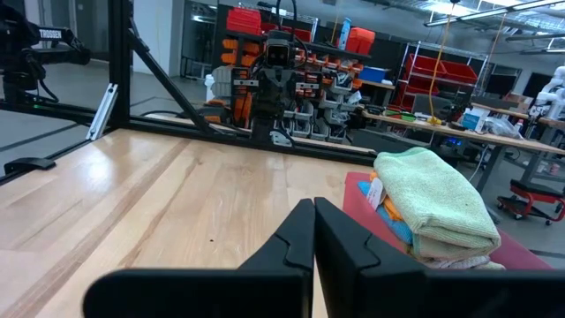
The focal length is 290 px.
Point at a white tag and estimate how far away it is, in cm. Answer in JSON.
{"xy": [375, 195], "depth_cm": 40.8}
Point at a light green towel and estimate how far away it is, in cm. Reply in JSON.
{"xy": [436, 199], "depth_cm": 32.7}
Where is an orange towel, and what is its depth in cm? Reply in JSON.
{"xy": [391, 210], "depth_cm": 37.3}
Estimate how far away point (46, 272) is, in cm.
28.1
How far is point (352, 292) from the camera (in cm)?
6.3
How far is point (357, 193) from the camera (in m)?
0.448
